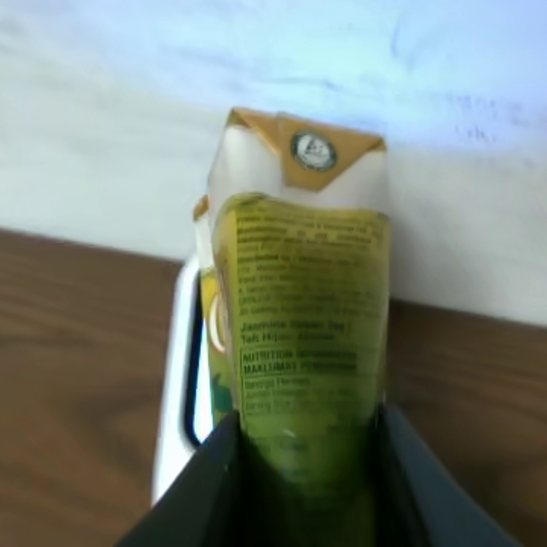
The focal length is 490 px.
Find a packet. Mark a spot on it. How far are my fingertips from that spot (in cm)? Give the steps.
Where the fingertips would meet: pixel (301, 452), depth ≈ 9.5 cm
Packet: pixel (315, 328), depth ≈ 8.1 cm
Forward = object depth − fingertip depth = 8.1 − 9.5 = -1.4 cm
Right of the fingertips ≈ 0.2 cm
Down from the fingertips ≈ -2.5 cm
Total distance = √(forward² + right² + down²) = √((-1.4)² + 0.2² + (-2.5)²) = 2.9 cm
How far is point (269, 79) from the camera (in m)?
0.210
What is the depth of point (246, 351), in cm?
8.2
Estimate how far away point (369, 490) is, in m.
0.082
